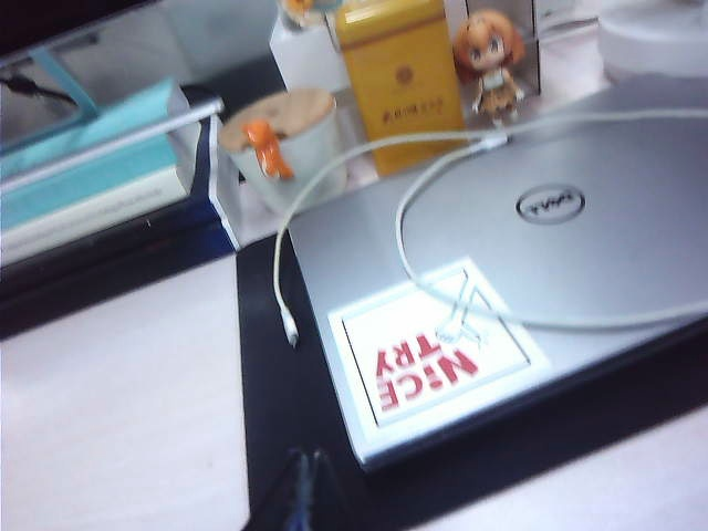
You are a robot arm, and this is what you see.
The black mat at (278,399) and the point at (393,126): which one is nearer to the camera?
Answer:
Going with the black mat at (278,399).
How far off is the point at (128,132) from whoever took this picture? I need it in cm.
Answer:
Maybe 43.1 cm.
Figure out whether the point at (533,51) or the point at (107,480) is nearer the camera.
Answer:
The point at (107,480) is closer to the camera.
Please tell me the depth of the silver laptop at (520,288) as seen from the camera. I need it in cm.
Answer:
About 27.5 cm.
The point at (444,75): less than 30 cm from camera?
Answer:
No
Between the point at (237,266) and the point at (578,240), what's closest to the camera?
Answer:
Going with the point at (578,240).
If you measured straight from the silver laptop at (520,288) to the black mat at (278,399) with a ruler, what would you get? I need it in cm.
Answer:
Just about 15.0 cm.
